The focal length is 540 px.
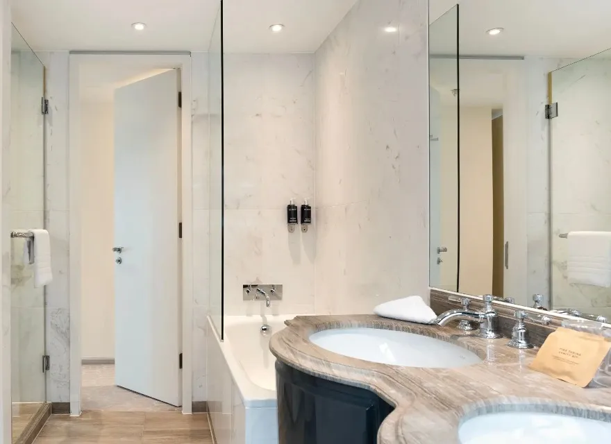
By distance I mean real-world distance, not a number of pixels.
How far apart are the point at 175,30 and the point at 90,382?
2656 mm

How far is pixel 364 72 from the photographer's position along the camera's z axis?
8.48 ft

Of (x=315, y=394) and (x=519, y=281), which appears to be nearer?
(x=315, y=394)

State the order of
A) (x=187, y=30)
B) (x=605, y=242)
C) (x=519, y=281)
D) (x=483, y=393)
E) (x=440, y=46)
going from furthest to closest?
(x=187, y=30) → (x=440, y=46) → (x=519, y=281) → (x=605, y=242) → (x=483, y=393)

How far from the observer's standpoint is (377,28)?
2.44 metres

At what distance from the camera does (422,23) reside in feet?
6.66

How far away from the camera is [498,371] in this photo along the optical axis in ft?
3.58

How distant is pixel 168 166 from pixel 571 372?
3.00m

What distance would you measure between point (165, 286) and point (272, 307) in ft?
2.41

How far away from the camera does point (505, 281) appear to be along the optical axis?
154 cm

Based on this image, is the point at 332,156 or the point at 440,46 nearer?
the point at 440,46

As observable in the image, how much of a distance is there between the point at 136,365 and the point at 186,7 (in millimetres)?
2407

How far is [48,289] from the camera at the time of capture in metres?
3.41

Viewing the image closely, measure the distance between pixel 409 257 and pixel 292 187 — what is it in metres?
1.54

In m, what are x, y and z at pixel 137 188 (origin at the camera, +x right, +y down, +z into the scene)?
(-1.17, -0.24, 3.77)

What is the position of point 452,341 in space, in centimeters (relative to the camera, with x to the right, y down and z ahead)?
(40, 32, 145)

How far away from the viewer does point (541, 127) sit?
1.35 metres

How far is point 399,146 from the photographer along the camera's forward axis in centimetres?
222

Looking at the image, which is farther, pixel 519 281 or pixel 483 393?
pixel 519 281

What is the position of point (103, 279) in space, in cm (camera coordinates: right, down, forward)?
(-173, 49, 462)

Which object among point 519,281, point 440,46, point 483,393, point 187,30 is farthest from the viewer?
point 187,30

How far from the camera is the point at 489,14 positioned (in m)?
1.60

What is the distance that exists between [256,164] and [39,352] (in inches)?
68.9
